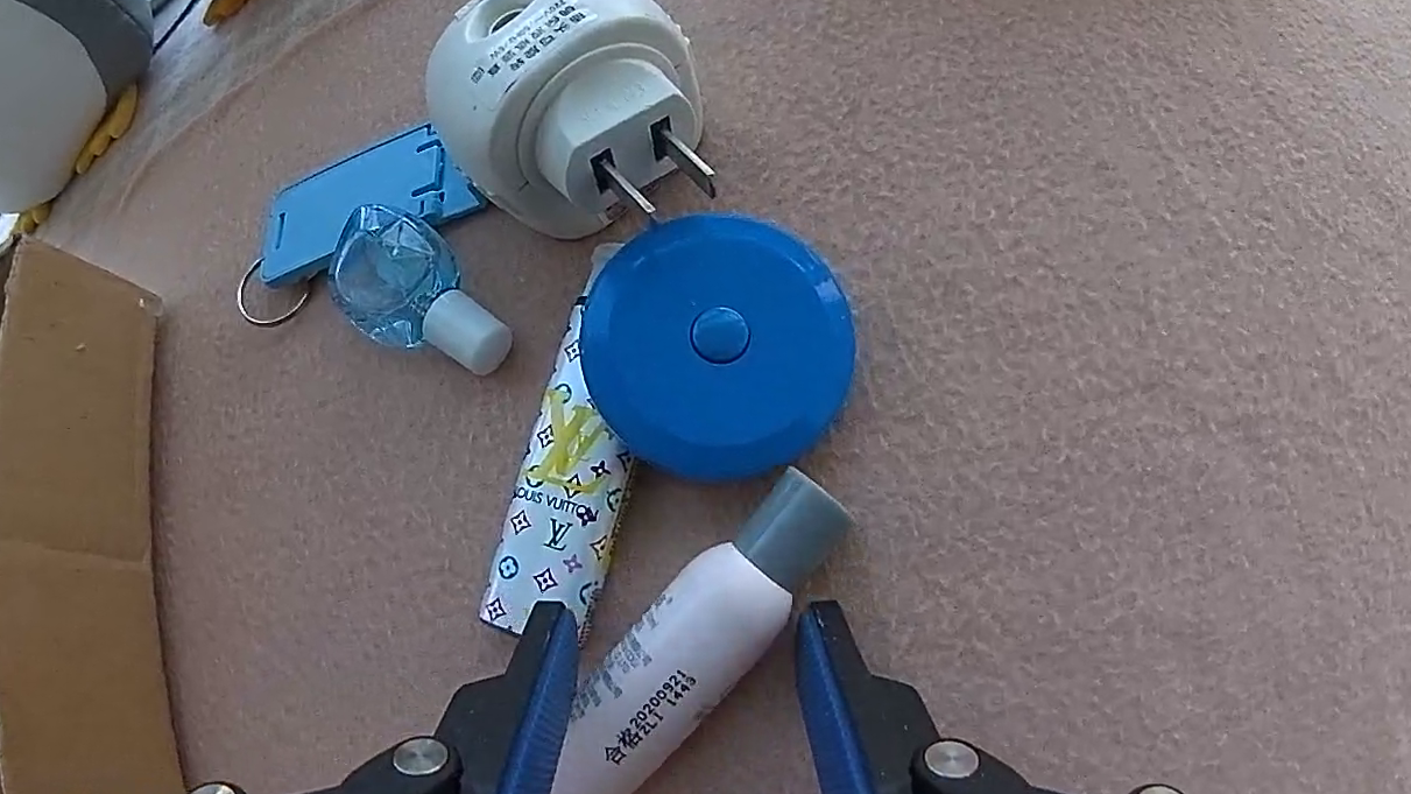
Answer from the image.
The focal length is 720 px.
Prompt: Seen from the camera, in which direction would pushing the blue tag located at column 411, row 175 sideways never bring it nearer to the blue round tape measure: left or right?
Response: left

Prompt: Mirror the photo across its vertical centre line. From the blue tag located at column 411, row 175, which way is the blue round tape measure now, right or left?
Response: left

